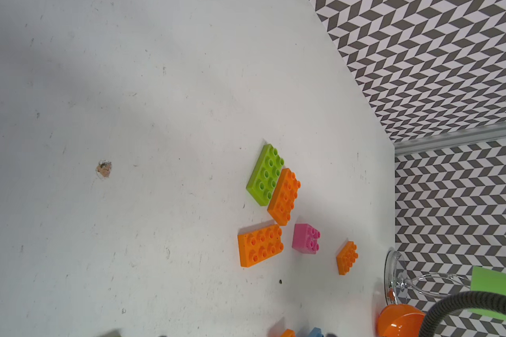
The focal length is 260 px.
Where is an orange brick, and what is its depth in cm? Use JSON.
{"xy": [259, 243], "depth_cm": 28.9}
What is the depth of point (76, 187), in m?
0.17
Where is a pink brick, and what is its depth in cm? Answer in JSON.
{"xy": [306, 235], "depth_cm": 34.7}
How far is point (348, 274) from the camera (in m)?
0.49
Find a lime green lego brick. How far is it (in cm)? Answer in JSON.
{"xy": [270, 165], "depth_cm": 31.0}
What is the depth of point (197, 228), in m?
0.24
